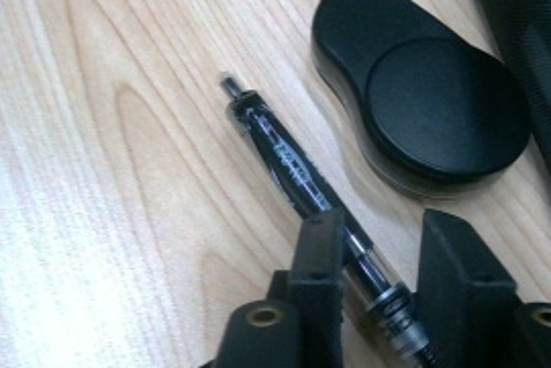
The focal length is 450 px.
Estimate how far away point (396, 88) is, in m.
0.125
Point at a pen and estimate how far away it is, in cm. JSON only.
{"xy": [311, 193], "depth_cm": 10.1}
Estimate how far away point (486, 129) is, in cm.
12.4
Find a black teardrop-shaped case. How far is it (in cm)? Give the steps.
Pixel: (429, 95)
Endpoints: (313, 33), (507, 165)
Span in pixels = √((507 − 313)² + (165 − 33)²) = 235 px
Physical span ≈ 6.8 cm
Distance from the camera = focal length × physical span ÷ span in pixels = 450 × 6.8 ÷ 235 = 13.0 cm
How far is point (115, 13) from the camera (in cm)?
14.0
